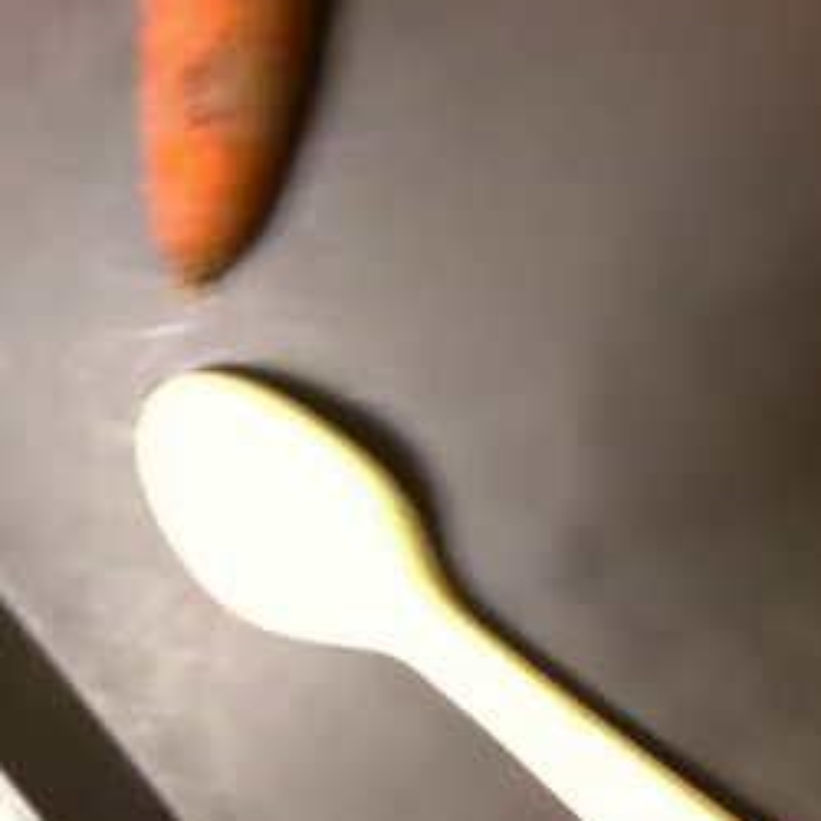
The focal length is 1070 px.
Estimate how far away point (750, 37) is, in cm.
13.9
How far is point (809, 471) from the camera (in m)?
0.154
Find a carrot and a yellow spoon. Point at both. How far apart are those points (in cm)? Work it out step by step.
Carrot: pixel (208, 54), depth ≈ 13.6 cm
Yellow spoon: pixel (284, 510), depth ≈ 16.7 cm
Offset across the image ≈ 5.7 cm
Depth offset = 16.7 - 13.6 = 3.1 cm
Total distance = sqrt(offset across the image^2 + depth offset^2) = sqrt(5.7^2 + 3.1^2) = 6.5 cm
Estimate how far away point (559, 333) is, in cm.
15.6
